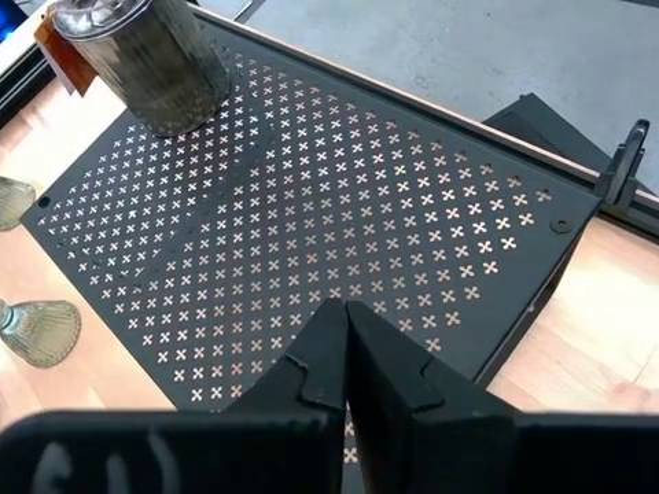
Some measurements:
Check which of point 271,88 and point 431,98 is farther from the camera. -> Point 431,98 is the farther one.
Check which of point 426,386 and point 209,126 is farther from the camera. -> Point 209,126 is the farther one.
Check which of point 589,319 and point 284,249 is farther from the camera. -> Point 589,319 is the farther one.
